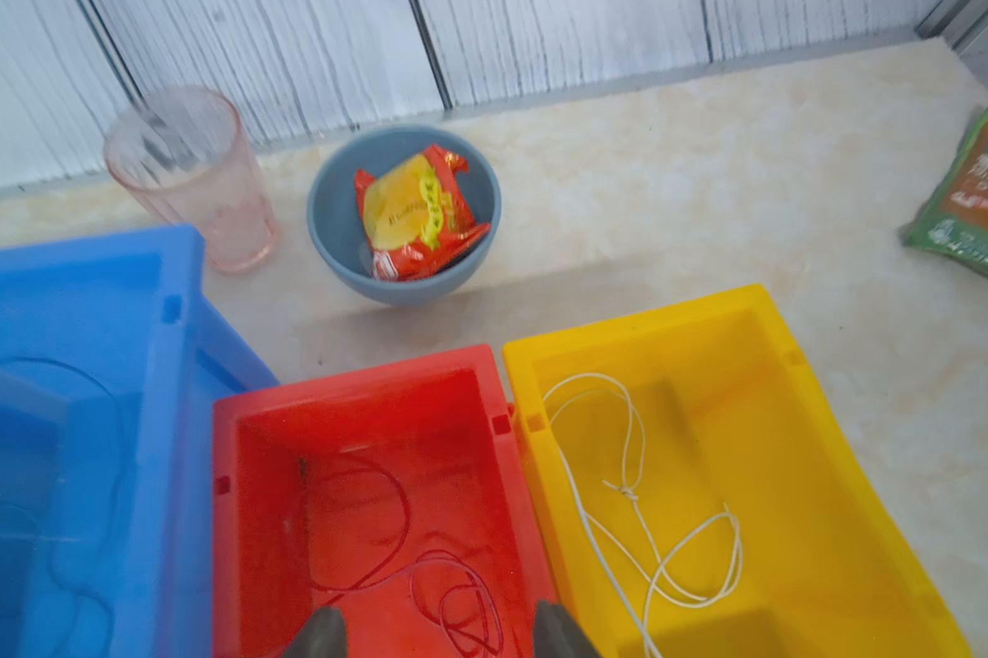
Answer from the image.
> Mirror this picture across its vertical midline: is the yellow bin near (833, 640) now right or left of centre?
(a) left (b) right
a
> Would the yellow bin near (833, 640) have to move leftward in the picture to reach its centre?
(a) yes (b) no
a
